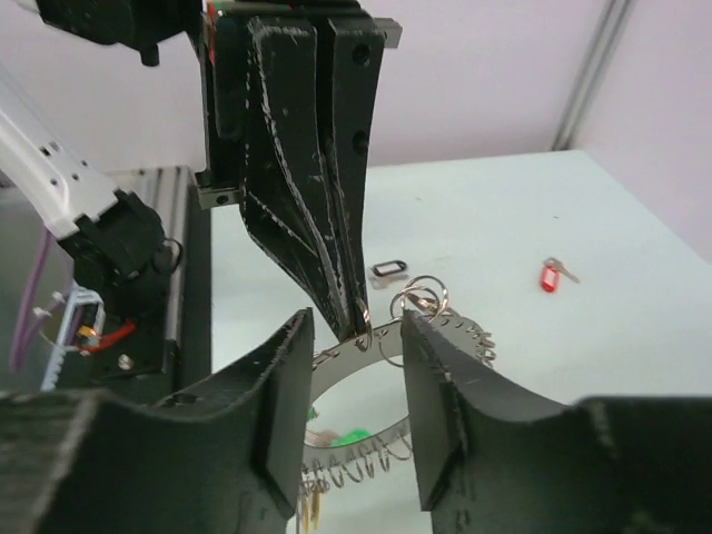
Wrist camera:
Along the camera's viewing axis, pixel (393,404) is 45.3 centimetres out.
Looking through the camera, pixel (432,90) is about 75.0 centimetres away.
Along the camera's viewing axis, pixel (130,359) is 46.2 centimetres out.
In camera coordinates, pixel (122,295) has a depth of 46.5 centimetres.
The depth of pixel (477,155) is 86.9 centimetres.
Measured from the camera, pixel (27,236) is 60.7 centimetres away.
